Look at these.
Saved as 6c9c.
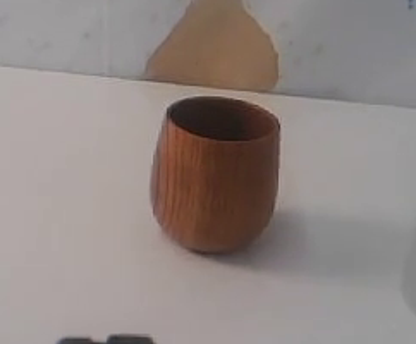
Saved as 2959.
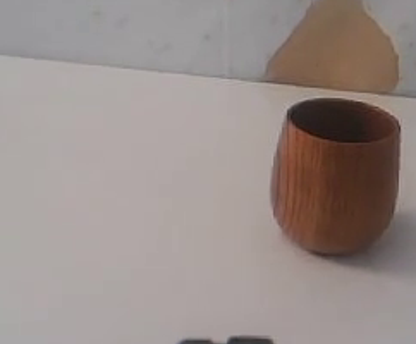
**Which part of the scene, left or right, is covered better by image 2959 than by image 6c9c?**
left

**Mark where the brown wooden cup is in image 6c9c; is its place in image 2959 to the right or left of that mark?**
right

